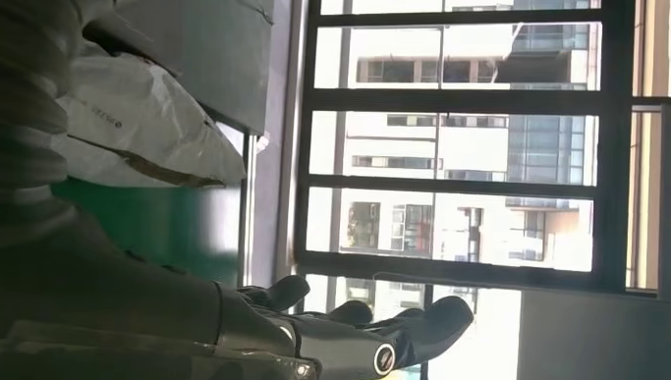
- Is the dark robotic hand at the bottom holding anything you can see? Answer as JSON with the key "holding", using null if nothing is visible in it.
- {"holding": null}
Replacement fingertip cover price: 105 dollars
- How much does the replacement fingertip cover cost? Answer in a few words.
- 105 dollars
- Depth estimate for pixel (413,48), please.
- 261 centimetres
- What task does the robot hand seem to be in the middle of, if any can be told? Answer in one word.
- Unclear
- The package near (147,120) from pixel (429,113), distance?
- 227 centimetres
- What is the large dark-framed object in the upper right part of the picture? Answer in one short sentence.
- It is a window with dark frames.
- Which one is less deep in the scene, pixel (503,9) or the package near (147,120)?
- the package near (147,120)
